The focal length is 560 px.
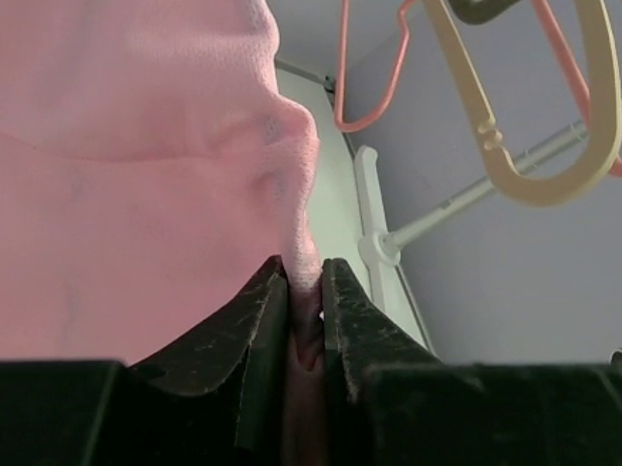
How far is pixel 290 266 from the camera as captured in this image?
4.79 inches

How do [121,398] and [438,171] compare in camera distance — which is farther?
[438,171]

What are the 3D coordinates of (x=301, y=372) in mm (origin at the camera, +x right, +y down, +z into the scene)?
(-2, 28, 114)

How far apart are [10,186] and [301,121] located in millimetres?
102

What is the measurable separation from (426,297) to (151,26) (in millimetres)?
763

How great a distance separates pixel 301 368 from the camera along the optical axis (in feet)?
0.38

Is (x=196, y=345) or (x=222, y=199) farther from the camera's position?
(x=222, y=199)

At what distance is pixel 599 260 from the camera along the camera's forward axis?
69.7 centimetres

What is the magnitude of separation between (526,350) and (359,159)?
363mm

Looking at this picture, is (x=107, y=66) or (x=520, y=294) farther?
(x=520, y=294)

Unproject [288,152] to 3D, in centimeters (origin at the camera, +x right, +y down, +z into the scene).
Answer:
(-0.5, -1.8, 12.3)

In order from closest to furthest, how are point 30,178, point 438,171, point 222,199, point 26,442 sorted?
point 26,442, point 222,199, point 30,178, point 438,171

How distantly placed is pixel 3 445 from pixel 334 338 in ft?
0.20

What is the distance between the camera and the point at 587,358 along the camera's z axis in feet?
2.31

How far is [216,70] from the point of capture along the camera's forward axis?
129mm

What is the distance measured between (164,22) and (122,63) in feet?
0.05

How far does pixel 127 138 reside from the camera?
0.492ft

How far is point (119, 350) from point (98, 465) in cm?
13.6

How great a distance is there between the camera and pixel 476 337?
799 millimetres

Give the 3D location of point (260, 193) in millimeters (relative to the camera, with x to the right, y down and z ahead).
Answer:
(-12, -9, 131)

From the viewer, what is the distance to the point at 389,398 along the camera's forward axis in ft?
0.11

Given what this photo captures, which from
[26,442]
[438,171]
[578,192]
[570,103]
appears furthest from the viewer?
[438,171]

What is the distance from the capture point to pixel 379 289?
0.73 m
